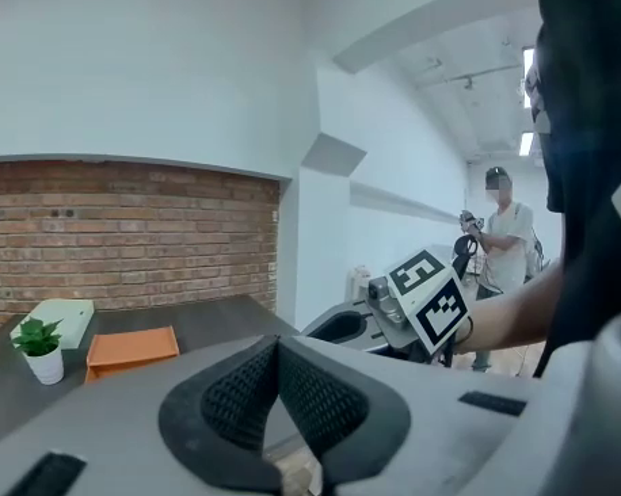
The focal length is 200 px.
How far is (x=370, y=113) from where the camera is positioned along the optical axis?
165.3cm

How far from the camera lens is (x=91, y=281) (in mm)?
598

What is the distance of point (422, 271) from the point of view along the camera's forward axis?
20.8cm

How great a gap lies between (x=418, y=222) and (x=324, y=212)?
2.05 meters

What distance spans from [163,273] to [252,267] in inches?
19.58

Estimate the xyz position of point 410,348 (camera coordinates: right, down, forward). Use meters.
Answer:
(0.102, 0.101, 0.190)

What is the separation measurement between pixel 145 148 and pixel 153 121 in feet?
0.42

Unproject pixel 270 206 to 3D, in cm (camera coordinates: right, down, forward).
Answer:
(-24.1, -25.3, 120.8)

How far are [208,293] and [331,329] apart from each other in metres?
0.94

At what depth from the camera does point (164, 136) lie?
0.65 metres

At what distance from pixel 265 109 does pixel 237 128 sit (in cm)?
21.1

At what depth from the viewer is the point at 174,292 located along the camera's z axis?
87.1cm

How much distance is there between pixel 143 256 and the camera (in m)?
0.76

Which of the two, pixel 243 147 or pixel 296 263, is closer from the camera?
pixel 243 147

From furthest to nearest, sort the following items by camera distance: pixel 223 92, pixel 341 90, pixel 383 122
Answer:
pixel 383 122 → pixel 341 90 → pixel 223 92

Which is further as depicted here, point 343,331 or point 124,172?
point 124,172

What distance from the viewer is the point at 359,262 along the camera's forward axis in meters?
1.88

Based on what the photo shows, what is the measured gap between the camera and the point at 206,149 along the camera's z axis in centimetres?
78.0

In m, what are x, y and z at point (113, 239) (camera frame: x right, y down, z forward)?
(-0.859, -0.028, 0.655)

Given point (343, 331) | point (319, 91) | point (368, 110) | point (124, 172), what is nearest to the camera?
point (343, 331)

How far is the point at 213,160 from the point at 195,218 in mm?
307

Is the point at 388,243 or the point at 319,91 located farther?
the point at 388,243

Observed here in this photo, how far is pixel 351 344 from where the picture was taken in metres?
0.21
